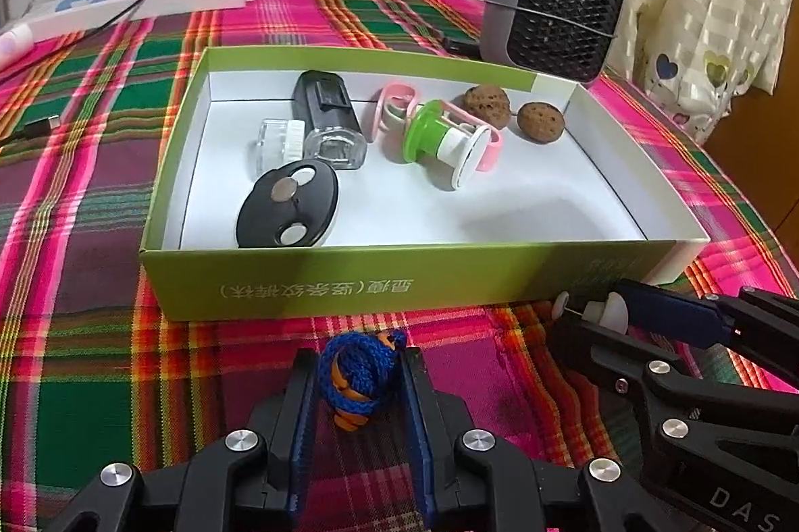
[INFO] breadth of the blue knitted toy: 20 mm
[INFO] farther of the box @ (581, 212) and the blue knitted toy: the box
